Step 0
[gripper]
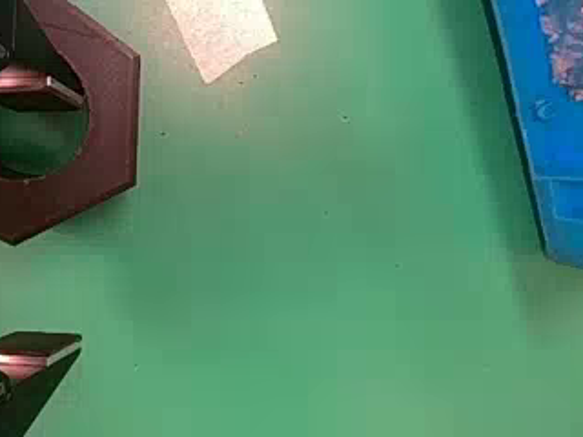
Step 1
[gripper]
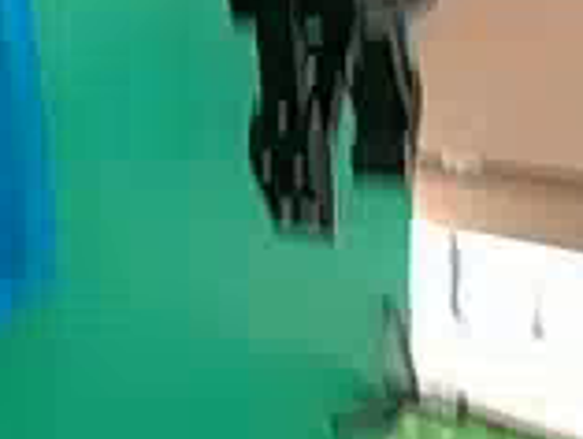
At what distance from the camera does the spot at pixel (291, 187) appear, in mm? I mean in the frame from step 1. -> 293 millimetres
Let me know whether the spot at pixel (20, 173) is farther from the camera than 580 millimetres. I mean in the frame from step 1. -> No
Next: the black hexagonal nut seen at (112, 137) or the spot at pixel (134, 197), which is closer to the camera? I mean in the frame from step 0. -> The black hexagonal nut seen at (112, 137)
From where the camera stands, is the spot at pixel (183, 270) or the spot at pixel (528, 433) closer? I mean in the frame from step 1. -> The spot at pixel (183, 270)
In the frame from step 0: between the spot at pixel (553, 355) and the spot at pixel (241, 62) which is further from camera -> The spot at pixel (553, 355)
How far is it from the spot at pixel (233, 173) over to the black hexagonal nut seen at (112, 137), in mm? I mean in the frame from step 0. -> 83 millimetres
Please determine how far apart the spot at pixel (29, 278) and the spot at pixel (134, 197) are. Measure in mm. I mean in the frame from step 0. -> 63 millimetres
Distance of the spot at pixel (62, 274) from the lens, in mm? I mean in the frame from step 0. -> 188 millimetres
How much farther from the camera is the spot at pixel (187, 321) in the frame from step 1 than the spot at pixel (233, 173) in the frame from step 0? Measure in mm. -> 490 millimetres
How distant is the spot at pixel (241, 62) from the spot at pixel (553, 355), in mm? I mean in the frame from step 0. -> 356 millimetres
